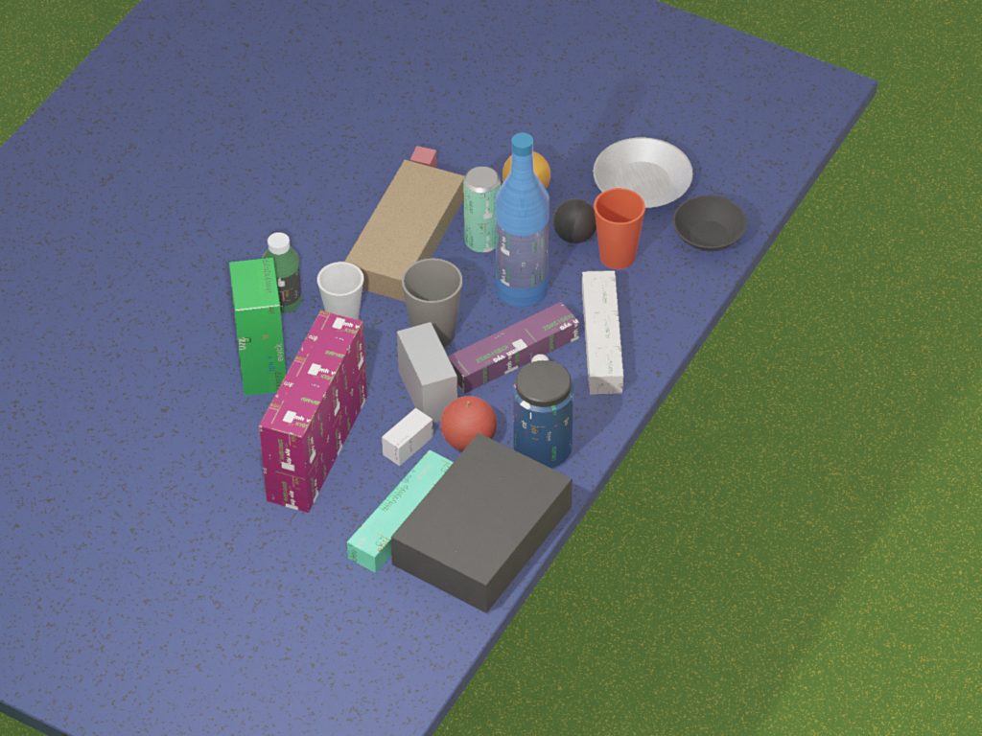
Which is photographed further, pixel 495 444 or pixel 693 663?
pixel 693 663

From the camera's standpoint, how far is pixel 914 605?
4959mm

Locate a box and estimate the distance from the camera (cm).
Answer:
[258, 325], 407.4 cm

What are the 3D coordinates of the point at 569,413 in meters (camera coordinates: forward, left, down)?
(4.023, -0.106, 0.062)

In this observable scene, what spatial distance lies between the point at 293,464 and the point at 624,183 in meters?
0.785

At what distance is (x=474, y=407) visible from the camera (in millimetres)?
4068

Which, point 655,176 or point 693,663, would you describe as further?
point 693,663

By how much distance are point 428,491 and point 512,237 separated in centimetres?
40.7

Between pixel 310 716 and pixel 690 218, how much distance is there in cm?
103.3

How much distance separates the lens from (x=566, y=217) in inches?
170.37

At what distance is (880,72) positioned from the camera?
582.4 centimetres

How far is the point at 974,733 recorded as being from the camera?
478.7 cm

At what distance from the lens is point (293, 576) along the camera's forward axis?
3.967 m

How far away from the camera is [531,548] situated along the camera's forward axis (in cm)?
397.1

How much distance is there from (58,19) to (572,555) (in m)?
1.699

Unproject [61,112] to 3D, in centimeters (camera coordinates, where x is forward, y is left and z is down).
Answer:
(456.6, 66.4, -39.5)

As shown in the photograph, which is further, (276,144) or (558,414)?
(276,144)

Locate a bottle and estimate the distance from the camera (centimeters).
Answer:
(522, 230), 416.8 centimeters

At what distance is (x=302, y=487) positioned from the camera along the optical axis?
399.9 centimetres
